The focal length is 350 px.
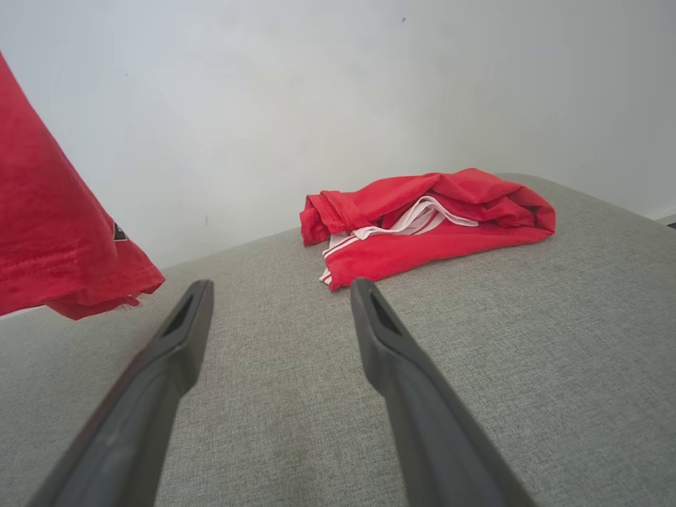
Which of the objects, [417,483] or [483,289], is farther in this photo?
[483,289]

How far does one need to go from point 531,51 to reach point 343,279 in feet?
1.614

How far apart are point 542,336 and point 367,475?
0.436 ft

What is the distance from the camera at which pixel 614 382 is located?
0.597 feet

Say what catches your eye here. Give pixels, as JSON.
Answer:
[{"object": "hanging hem", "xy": [54, 275]}]

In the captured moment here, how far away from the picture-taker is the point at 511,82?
0.556 meters

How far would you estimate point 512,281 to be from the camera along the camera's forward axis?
261mm

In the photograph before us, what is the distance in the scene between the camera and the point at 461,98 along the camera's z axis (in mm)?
554

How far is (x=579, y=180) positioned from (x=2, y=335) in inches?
34.33

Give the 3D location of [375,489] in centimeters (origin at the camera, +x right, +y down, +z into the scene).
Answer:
(1.8, 10.8, 15.2)

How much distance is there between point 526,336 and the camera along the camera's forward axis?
216 millimetres

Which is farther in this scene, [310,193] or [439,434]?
[310,193]

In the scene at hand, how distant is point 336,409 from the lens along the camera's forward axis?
0.624ft

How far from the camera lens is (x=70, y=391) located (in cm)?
23.0

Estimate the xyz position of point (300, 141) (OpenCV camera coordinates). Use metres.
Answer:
(-0.059, -0.171, 0.535)

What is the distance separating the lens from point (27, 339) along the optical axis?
0.308 m

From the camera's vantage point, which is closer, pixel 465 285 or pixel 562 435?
pixel 562 435

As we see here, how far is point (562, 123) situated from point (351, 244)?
19.29 inches
